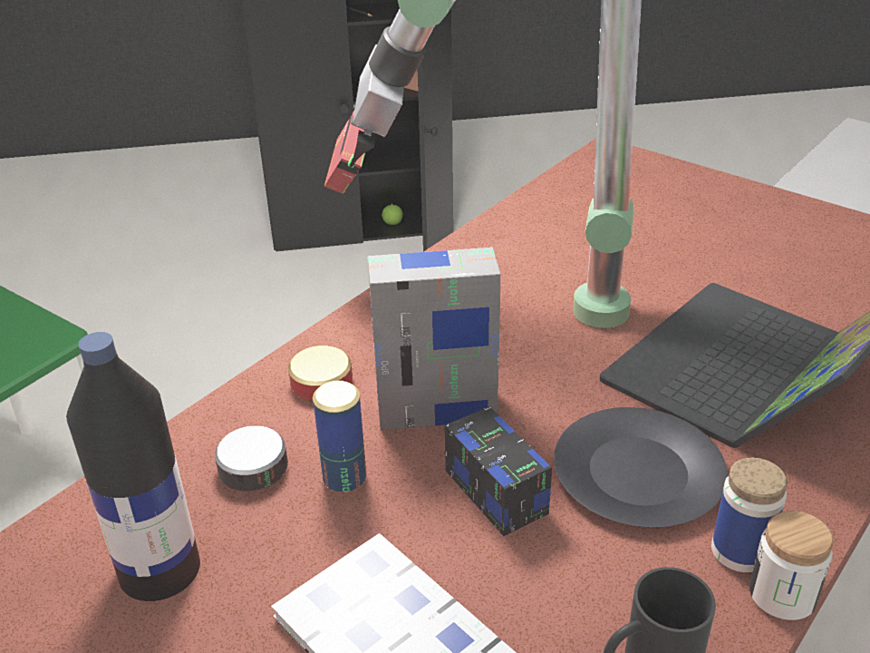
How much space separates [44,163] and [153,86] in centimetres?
52.1

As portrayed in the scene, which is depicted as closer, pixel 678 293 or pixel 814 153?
pixel 678 293

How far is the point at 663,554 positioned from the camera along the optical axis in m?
1.058

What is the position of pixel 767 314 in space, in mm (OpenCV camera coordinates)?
(484, -18, 1401)

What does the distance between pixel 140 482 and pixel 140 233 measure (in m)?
2.510

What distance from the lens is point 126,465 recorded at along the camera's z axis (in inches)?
35.76

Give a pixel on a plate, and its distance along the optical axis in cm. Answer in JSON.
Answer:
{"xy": [640, 466], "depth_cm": 116.4}

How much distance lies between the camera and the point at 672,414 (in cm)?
123.5

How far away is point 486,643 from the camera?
0.950m

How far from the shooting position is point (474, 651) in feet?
3.094

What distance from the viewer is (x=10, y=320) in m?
2.072

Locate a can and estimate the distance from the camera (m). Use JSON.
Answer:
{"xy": [340, 435], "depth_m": 1.086}

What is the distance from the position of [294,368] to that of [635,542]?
0.498 metres

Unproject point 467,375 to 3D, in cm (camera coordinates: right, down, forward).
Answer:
(4.0, 6.1, 119.4)

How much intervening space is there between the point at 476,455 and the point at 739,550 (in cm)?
29.8

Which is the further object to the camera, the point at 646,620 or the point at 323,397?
the point at 323,397

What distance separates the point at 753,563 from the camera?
1.021 meters

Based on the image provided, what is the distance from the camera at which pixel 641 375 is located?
4.247 ft

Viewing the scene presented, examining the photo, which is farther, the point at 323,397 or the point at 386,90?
the point at 386,90
